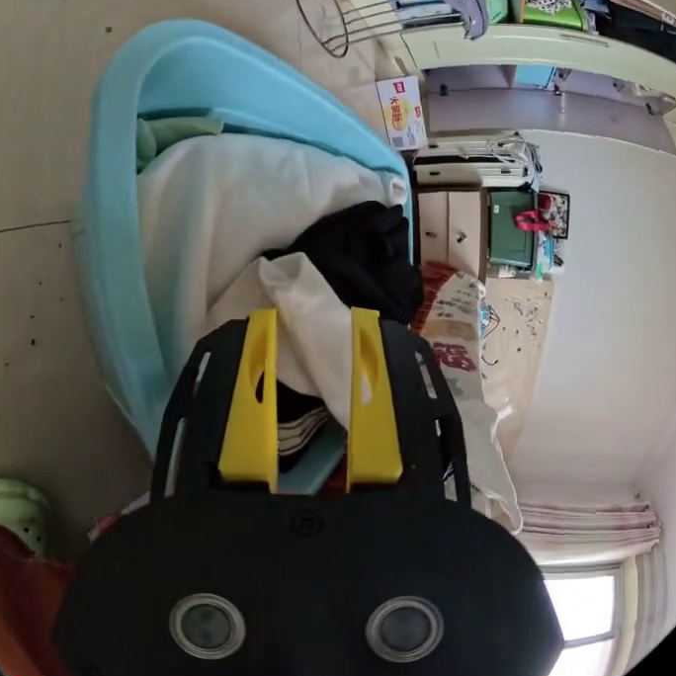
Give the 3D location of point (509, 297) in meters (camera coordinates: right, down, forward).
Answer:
(1.290, -0.263, 1.852)

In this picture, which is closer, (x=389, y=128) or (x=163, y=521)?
(x=163, y=521)

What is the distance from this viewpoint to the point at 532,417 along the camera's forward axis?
2.17 meters

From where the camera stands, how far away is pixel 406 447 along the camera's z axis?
0.07 m

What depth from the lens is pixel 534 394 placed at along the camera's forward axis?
2.08 meters

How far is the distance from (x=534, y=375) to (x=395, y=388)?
2538mm

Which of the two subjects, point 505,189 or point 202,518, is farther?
point 505,189

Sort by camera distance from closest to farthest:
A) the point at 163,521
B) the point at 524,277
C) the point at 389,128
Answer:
the point at 163,521
the point at 389,128
the point at 524,277

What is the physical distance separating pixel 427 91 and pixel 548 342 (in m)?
2.06

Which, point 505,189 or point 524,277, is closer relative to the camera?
point 505,189

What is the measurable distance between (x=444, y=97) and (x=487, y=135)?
511mm

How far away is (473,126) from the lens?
1.30 metres

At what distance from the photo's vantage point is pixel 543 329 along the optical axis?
72.56 inches

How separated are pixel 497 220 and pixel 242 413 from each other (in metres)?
1.90

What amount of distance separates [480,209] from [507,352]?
1236 millimetres

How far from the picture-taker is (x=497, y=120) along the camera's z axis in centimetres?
122.5

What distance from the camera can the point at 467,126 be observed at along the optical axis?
1.32 metres

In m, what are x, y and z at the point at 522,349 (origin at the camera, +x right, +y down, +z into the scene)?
(1.476, 0.128, 1.967)

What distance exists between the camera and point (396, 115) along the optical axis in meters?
1.04

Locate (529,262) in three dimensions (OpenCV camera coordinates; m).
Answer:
(1.241, -0.443, 1.507)

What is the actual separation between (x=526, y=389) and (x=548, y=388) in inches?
7.96

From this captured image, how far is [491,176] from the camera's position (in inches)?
50.20

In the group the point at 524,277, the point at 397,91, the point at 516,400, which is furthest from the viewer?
the point at 516,400
